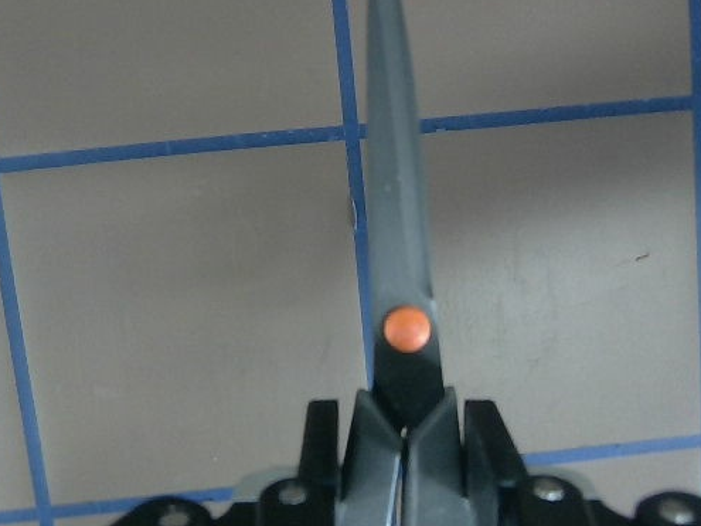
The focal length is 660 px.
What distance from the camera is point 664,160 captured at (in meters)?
0.46

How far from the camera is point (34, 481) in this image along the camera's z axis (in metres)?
0.46

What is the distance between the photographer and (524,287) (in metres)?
0.46

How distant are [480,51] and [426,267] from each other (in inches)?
13.25

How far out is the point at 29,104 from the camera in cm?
43.4

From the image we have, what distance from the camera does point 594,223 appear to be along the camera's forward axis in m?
0.46

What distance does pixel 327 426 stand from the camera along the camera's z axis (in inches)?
5.78

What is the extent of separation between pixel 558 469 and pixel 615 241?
0.550ft

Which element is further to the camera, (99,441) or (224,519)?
(99,441)

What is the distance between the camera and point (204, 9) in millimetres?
433

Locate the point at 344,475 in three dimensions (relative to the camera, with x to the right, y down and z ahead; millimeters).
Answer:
(-1, 47, 145)

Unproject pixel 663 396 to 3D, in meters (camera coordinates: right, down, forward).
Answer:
(0.224, 0.095, 0.469)

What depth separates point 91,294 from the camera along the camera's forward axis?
447 mm

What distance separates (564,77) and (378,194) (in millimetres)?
348

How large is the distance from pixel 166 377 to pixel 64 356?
7.1cm

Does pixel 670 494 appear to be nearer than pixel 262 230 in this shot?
Yes

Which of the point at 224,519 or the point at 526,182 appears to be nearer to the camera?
the point at 224,519

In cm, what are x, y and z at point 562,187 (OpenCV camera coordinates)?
(14.7, -5.2, 45.3)

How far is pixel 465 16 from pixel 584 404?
283 millimetres

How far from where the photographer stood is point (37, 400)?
1.488ft

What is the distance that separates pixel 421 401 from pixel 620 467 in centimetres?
38.8
